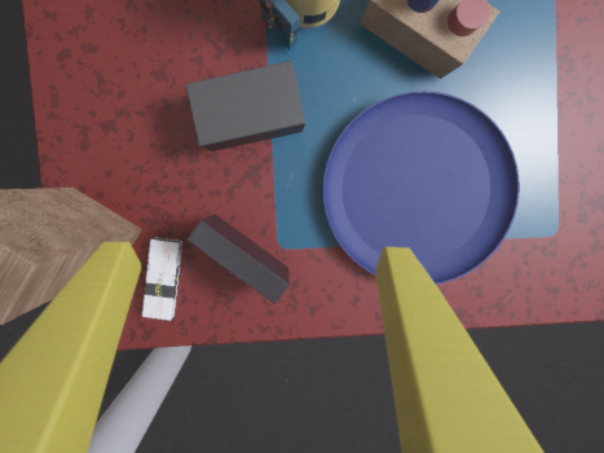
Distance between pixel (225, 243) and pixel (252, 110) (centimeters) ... 10.0
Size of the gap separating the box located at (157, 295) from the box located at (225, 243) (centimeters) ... 2.1
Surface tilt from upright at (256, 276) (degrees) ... 90
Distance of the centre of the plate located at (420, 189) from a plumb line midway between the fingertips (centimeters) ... 12.3
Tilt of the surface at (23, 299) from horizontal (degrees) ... 89
